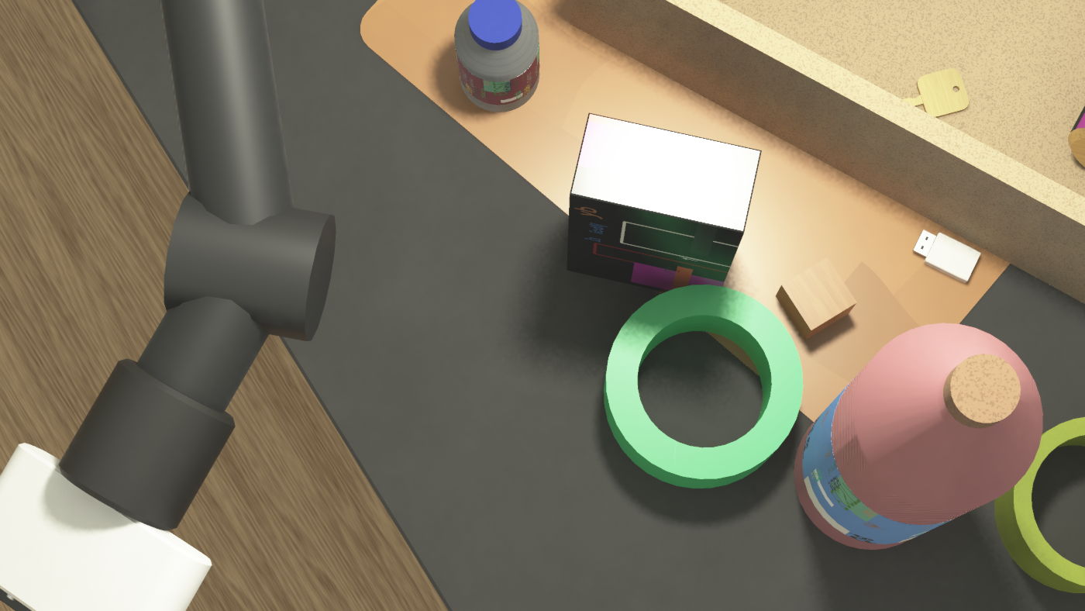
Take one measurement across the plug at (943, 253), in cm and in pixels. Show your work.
Physical span ~ 3.6 cm
Edges: (918, 240), (972, 268)
Span in the image = sqrt((972 - 918)**2 + (268 - 240)**2) = 61 px
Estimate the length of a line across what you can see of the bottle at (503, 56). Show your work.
Physical span ~ 4.7 cm
Edges: (456, 56), (539, 56)
Span in the image = 539 - 456 = 83 px
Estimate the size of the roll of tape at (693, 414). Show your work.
Physical span ~ 11.6 cm
Edges: (670, 483), (735, 290)
Span in the image = sqrt((735 - 670)**2 + (483 - 290)**2) = 204 px
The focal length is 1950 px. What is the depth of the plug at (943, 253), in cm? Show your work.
Depth = focal length * physical span / span in the image = 1950 * 3.6 / 61 = 115.1 cm
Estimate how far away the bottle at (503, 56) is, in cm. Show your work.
Depth = focal length * physical span / span in the image = 1950 * 4.7 / 83 = 110.4 cm
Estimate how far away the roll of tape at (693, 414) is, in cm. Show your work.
Depth = focal length * physical span / span in the image = 1950 * 11.6 / 204 = 110.9 cm
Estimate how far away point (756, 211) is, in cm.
117.1
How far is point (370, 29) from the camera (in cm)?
119.5
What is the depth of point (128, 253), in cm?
196.2
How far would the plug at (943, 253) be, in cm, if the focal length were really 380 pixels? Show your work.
Depth = focal length * physical span / span in the image = 380 * 3.6 / 61 = 22.4 cm
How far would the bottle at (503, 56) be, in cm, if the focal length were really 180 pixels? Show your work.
Depth = focal length * physical span / span in the image = 180 * 4.7 / 83 = 10.2 cm
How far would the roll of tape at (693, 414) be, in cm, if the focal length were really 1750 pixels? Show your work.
Depth = focal length * physical span / span in the image = 1750 * 11.6 / 204 = 99.5 cm
